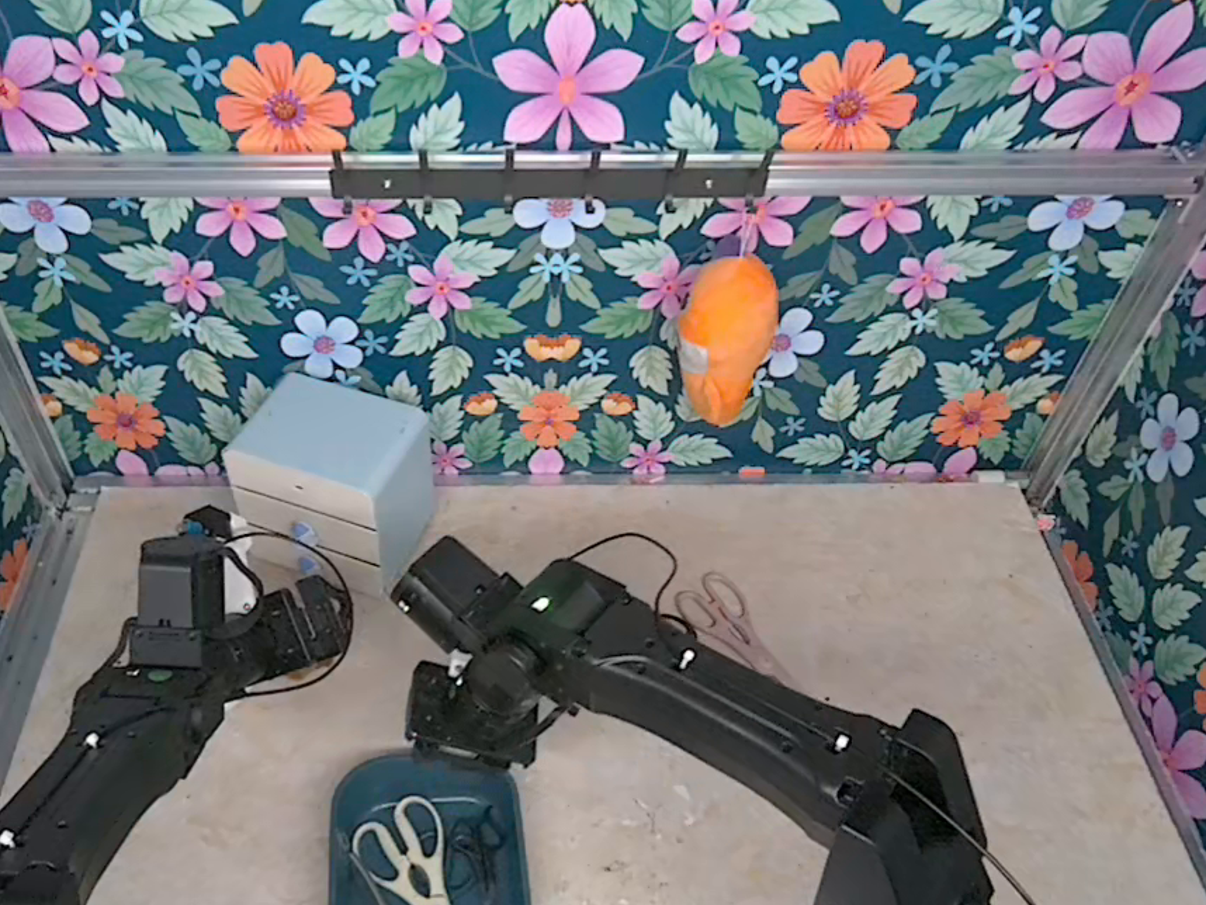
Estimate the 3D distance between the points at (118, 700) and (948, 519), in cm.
96.7
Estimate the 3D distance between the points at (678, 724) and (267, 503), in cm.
60.6
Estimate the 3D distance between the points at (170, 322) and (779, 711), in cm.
80.9
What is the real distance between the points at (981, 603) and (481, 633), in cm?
69.7
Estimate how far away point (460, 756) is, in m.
0.776
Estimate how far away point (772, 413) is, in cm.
120.1
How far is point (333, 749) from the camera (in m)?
1.008
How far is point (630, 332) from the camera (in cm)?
111.3
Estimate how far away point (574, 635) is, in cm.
61.9
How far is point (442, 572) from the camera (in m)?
0.694
